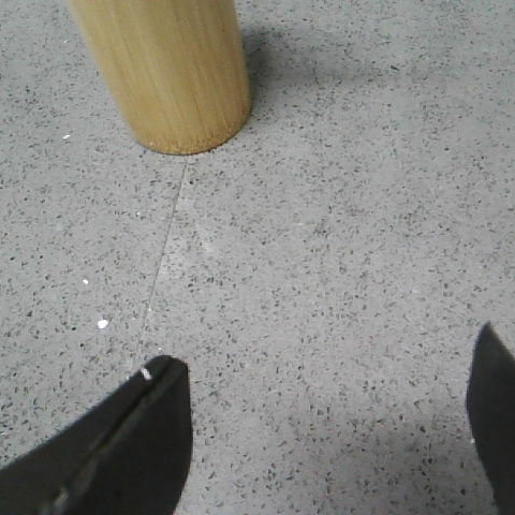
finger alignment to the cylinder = 7.5 cm left; 6.6 cm up
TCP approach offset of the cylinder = 17.6 cm
